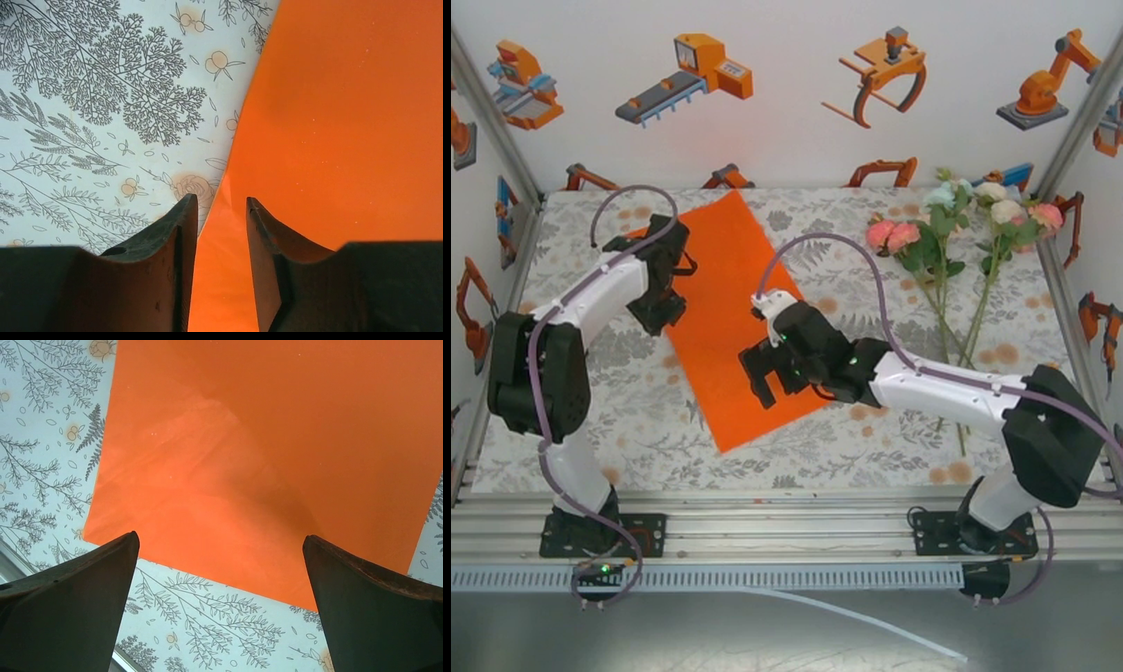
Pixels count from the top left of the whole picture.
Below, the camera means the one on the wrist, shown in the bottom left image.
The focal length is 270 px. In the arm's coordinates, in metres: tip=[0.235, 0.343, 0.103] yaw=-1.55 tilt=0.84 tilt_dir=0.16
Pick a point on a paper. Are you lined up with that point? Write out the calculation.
Paper: pixel (277, 443)
Where the gripper would land, going straight down: (236, 523)
Error right in the image ≈ 0.034 m
Error up in the image ≈ 0.068 m
Image right, in the arm's axes = (cos(yaw), sin(yaw)) = (cos(-1.55), sin(-1.55)) = (0.021, -1.000)
Image up, in the arm's axes = (-sin(yaw), cos(yaw)) = (1.000, 0.021)
Move = error right × image right + error up × image up = 0.034 × (0.021, -1.000) + 0.068 × (1.000, 0.021) = (0.069, -0.033) m
Goal = tip + move = (0.235, 0.343) + (0.069, -0.033) = (0.304, 0.310) m
Length of the move = √(0.069² + (-0.033)²) = 0.076 m
Lined up (within 0.02 m)? 0.076 ≥ 0.02, so no
